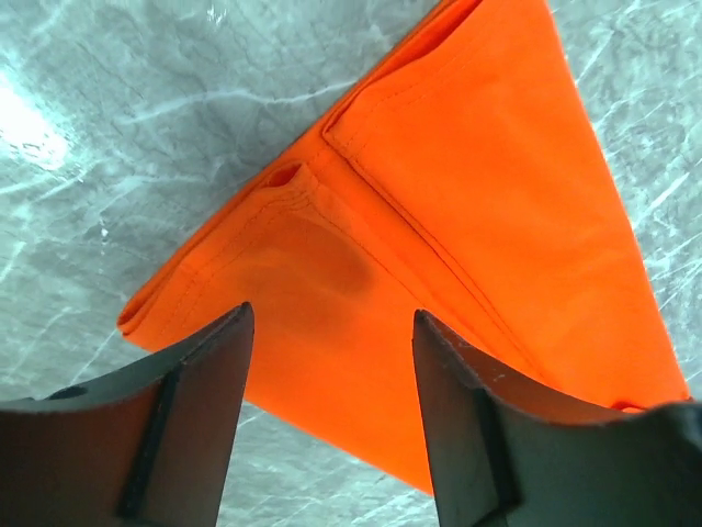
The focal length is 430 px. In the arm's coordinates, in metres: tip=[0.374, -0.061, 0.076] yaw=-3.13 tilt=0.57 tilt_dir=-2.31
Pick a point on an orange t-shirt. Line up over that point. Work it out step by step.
Orange t-shirt: pixel (452, 191)
Where the gripper would land: (287, 252)
Error right in the image: about 0.084 m
Error up in the image: about 0.020 m
Image right, in the arm's axes = (cos(yaw), sin(yaw)) = (cos(-3.13), sin(-3.13)) = (-1.000, -0.012)
Image up, in the arm's axes = (-sin(yaw), cos(yaw)) = (0.012, -1.000)
Move = error right * image right + error up * image up = 0.084 * (-1.000, -0.012) + 0.020 * (0.012, -1.000) = (-0.084, -0.021) m
Target = tip + move = (0.374, -0.061) + (-0.084, -0.021) = (0.290, -0.082) m
Length of the move = sqrt((-0.084)^2 + (-0.021)^2) = 0.087 m
Lined up before moving (within 0.02 m)? 0.087 >= 0.02, so no
